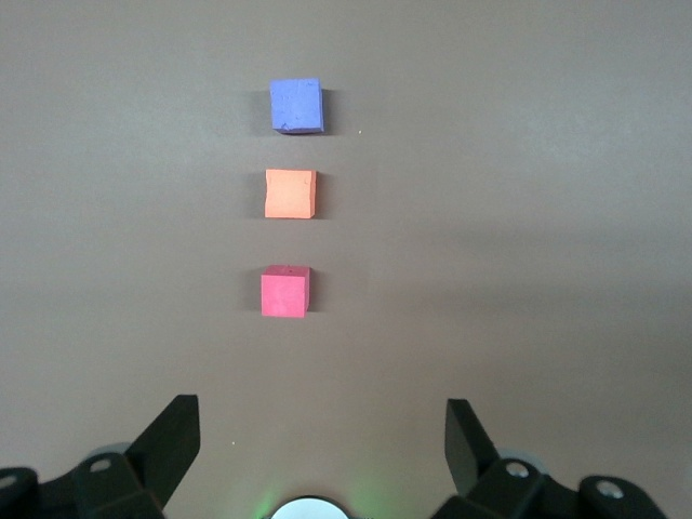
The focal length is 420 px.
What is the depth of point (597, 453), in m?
0.68
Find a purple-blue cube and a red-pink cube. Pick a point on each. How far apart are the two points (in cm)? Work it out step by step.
Purple-blue cube: at (296, 105), depth: about 52.2 cm
Red-pink cube: at (285, 292), depth: about 57.2 cm
Difference in the image plane: about 23.8 cm
Depth difference = 57.2 - 52.2 = 5.0 cm
Distance = sqrt(difference in the image plane^2 + depth difference^2) = sqrt(23.8^2 + 5.0^2) = 24.3 cm
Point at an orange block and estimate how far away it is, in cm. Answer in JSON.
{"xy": [290, 194], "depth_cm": 54.3}
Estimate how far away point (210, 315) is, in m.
0.64
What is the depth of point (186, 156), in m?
0.59
